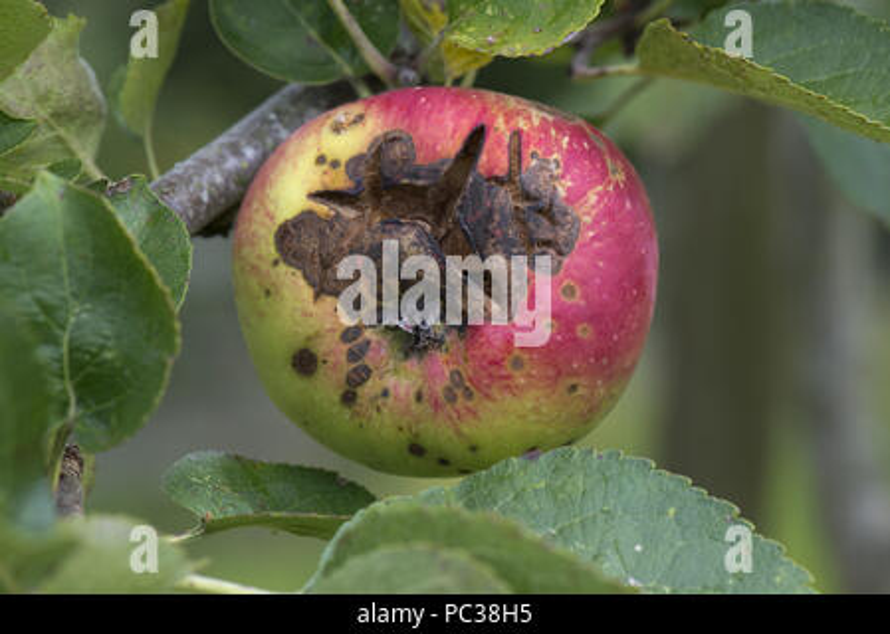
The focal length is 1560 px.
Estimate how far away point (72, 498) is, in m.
0.235
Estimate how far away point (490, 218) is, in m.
0.270
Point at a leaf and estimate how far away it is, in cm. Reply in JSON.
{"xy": [625, 520], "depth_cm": 24.4}
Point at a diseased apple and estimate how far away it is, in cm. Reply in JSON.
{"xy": [445, 214], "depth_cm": 27.3}
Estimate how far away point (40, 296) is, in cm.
22.1
